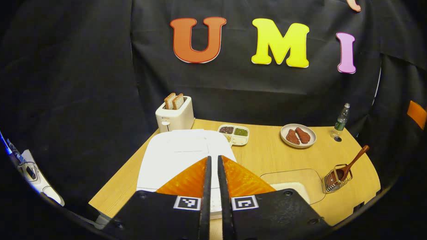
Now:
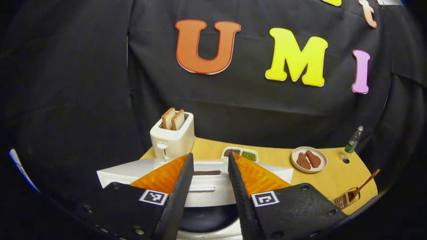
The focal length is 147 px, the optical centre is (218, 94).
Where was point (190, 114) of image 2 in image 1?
[188, 97]
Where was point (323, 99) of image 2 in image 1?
[309, 79]
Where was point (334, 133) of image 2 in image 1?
[324, 112]
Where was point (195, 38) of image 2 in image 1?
[188, 34]
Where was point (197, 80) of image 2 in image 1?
[193, 69]
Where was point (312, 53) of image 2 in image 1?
[294, 38]
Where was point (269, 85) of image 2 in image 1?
[257, 69]
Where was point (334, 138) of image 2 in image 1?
[326, 117]
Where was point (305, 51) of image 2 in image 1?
[286, 37]
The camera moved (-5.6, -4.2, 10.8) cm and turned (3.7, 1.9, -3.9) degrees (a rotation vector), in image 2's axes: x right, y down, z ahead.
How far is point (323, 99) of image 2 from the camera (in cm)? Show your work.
In image 1: (309, 79)
Lens distortion: too large to triangulate
Depth by eye ≈ 64.0 cm
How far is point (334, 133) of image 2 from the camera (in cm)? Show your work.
In image 1: (324, 112)
Lens distortion: too large to triangulate
Depth by eye ≈ 66.6 cm
